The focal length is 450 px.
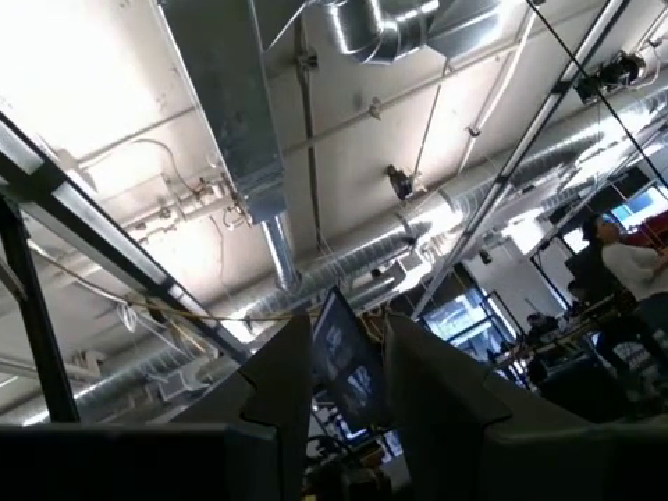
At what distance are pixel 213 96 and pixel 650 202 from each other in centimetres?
494.3

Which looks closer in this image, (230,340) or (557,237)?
(230,340)

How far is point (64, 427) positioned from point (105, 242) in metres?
2.108

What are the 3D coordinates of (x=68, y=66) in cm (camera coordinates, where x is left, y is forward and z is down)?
(121.1, 198.0, -84.2)

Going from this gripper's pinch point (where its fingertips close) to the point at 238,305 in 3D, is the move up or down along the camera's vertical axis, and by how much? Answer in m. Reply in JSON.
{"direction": "down", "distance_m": 0.540}

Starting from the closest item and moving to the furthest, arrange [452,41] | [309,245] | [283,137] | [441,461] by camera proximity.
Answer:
[441,461] → [452,41] → [283,137] → [309,245]

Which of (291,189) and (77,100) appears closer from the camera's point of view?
(77,100)

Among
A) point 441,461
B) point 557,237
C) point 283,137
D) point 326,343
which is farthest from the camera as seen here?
point 557,237

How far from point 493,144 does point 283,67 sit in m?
2.701

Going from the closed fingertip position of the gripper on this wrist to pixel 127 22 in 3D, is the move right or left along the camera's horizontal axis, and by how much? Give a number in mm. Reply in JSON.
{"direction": "left", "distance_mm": 928}

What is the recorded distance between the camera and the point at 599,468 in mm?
41

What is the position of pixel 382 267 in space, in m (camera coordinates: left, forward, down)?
(-0.553, 5.338, 0.204)

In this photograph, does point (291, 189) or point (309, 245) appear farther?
point (309, 245)

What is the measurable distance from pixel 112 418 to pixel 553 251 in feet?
17.418

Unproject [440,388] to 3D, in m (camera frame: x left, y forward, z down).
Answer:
(-0.017, 0.074, 0.023)

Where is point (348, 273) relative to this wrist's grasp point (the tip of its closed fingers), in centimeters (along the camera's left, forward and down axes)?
(-14.4, 474.5, 22.7)

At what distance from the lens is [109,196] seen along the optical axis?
2765 mm

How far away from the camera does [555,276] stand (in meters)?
5.261

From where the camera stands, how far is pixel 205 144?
278.9cm

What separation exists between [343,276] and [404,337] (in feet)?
15.635

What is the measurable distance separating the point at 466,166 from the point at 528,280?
5.301 ft

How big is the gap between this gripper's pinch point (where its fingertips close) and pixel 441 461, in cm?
4.0

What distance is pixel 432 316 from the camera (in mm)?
5458

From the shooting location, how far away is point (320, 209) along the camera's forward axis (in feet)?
13.607

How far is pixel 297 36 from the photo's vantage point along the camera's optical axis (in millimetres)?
2433

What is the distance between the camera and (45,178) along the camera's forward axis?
1.447m

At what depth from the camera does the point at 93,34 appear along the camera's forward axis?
1921 millimetres
